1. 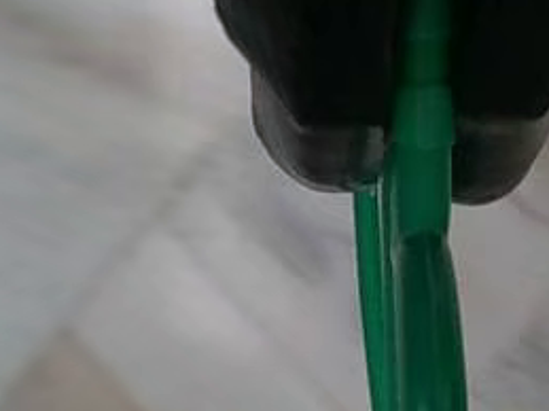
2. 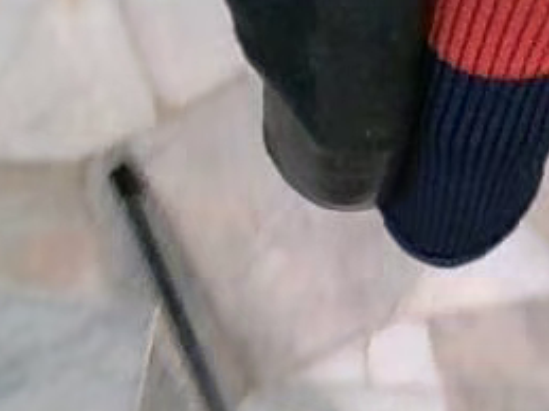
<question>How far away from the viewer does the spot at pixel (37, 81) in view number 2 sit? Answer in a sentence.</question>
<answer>The range from the camera to the spot at pixel (37, 81) in view number 2 is 78.4 cm.</answer>
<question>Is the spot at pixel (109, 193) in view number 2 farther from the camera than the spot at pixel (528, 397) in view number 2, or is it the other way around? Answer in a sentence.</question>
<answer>Between the spot at pixel (109, 193) in view number 2 and the spot at pixel (528, 397) in view number 2, the greater distance from the camera belongs to the spot at pixel (528, 397) in view number 2.</answer>
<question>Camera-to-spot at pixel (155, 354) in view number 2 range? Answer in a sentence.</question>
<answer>Seen from the camera, the spot at pixel (155, 354) in view number 2 lies at a depth of 91.9 cm.</answer>
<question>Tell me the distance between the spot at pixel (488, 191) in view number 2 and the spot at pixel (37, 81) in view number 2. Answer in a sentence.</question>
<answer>The estimated distance from the spot at pixel (37, 81) in view number 2 to the spot at pixel (488, 191) in view number 2 is 74.8 cm.</answer>
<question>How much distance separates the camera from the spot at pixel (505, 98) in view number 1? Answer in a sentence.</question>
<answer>Measured from the camera, the spot at pixel (505, 98) in view number 1 is 7.2 cm away.</answer>
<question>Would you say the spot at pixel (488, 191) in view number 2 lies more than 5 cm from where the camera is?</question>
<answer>Yes</answer>
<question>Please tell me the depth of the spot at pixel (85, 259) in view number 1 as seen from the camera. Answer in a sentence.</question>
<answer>Along the camera's viewing axis, the spot at pixel (85, 259) in view number 1 is 68.8 cm out.</answer>
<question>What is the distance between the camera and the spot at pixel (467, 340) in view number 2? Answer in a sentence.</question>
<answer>By my estimate, the spot at pixel (467, 340) in view number 2 is 94.7 cm from the camera.</answer>
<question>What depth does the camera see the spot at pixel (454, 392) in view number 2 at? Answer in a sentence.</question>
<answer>The spot at pixel (454, 392) in view number 2 has a depth from the camera of 98.3 cm.</answer>
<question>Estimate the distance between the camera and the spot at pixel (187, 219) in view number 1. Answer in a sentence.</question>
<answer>From the lens, the spot at pixel (187, 219) in view number 1 is about 67.3 cm away.</answer>
